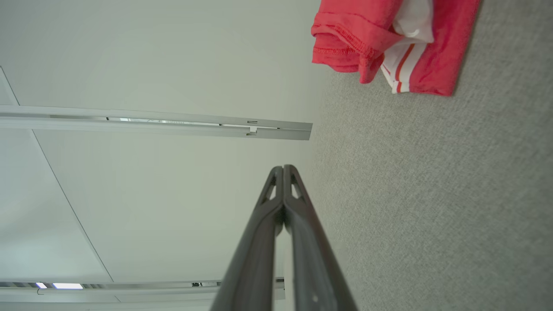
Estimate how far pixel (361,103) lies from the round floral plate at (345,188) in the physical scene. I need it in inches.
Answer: I can't tell, because I don't see any round floral plate.
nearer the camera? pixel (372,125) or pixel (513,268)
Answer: Pixel (513,268).
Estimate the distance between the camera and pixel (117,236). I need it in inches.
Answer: Approximately 41.1 inches.
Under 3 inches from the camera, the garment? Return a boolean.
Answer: False
